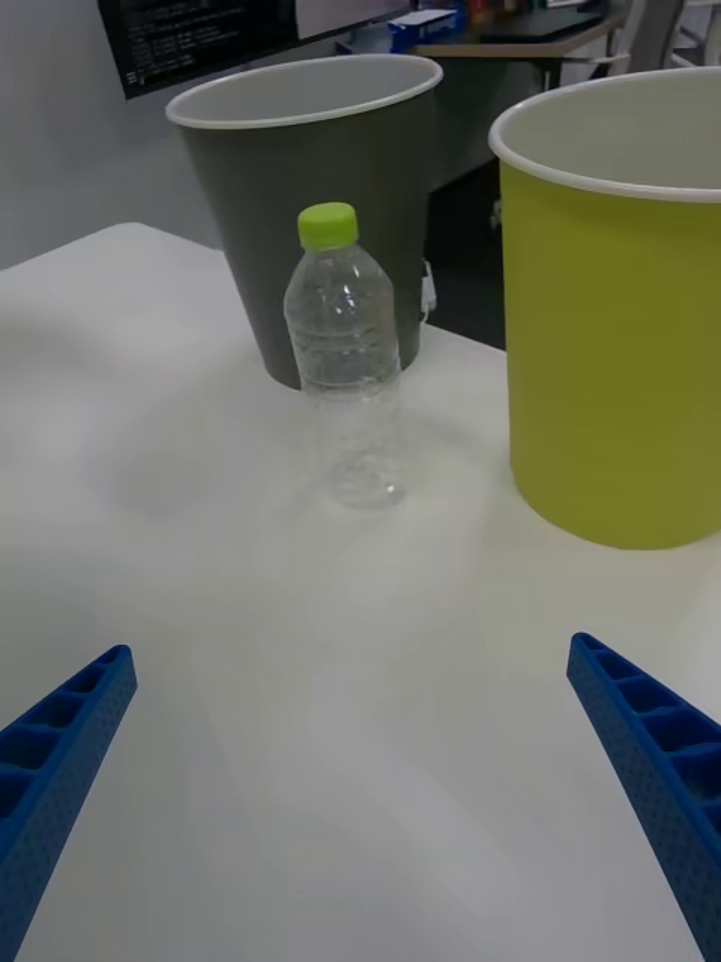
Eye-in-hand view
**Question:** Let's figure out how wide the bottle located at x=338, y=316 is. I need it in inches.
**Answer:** approximately 2.4 in

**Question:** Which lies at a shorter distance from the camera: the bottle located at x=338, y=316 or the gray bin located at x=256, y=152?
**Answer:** the bottle

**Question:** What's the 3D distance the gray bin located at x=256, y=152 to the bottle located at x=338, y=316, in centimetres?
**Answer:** approximately 15.0 cm

